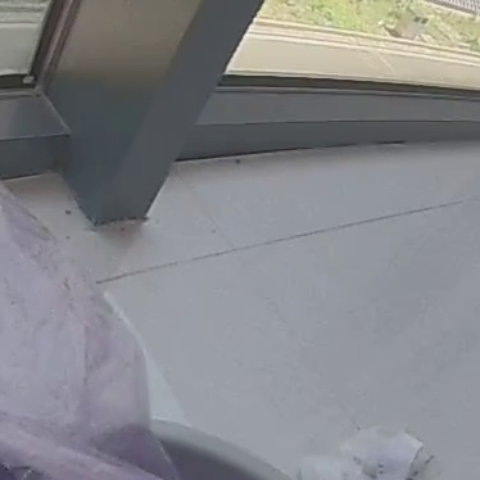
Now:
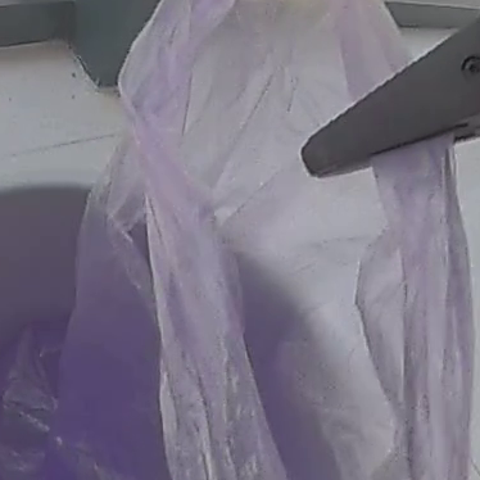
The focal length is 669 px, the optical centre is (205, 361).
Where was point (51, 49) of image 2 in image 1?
[45, 183]
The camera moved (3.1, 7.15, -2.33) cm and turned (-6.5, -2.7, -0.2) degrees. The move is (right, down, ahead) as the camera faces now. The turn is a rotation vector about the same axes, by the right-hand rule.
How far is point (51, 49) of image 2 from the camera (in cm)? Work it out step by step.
In image 1: (45, 183)
Lens distortion: too large to triangulate
Estimated depth ~ 64.9 cm
